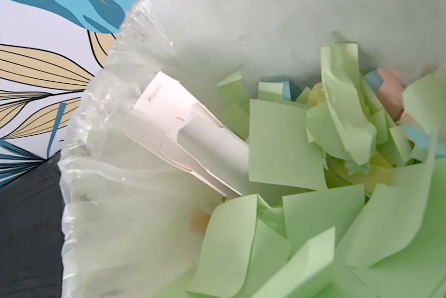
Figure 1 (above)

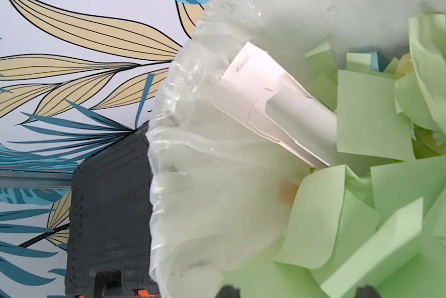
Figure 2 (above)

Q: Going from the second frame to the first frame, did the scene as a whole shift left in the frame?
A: yes
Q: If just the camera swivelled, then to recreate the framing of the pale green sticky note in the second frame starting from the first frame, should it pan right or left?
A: left
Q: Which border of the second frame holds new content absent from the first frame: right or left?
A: left
